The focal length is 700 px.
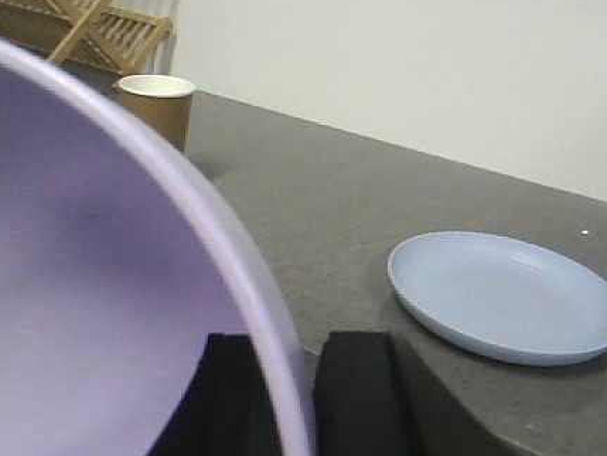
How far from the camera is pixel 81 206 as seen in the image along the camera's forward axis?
14.2 cm

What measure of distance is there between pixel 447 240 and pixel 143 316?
645 mm

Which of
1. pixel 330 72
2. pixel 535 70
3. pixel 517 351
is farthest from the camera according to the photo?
pixel 330 72

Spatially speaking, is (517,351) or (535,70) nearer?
(517,351)

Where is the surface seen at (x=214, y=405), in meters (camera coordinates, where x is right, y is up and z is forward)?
(-0.011, -0.023, 0.093)

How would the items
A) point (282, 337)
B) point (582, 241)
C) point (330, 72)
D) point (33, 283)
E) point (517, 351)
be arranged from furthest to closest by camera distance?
1. point (330, 72)
2. point (582, 241)
3. point (517, 351)
4. point (33, 283)
5. point (282, 337)

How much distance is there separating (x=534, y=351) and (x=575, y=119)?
0.53 meters

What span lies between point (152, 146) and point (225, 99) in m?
1.24

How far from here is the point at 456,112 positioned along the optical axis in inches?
43.11

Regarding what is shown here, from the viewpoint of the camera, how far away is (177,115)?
812mm

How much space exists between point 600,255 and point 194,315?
0.79 meters

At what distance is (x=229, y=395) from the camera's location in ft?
0.31

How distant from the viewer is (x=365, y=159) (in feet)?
3.51

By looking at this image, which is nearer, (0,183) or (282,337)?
(282,337)

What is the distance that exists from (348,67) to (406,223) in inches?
15.96

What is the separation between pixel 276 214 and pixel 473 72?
425 millimetres

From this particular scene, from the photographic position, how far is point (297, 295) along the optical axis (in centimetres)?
67.1

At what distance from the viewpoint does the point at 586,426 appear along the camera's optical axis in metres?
0.54

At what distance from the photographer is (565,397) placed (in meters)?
0.57

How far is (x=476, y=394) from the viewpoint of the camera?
565mm

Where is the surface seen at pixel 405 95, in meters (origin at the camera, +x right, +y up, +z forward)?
(0.166, 0.214, 1.130)

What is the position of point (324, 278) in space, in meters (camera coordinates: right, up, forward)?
(0.022, -0.051, 0.708)

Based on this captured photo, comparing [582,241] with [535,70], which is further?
[535,70]
